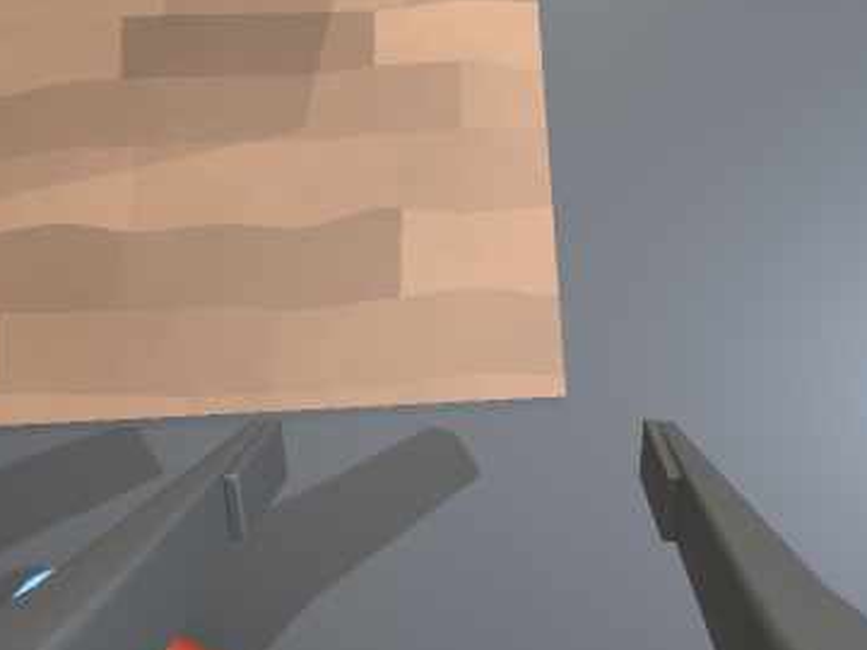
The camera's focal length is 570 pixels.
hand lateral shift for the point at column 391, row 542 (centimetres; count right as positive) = -2
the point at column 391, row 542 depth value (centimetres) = 14
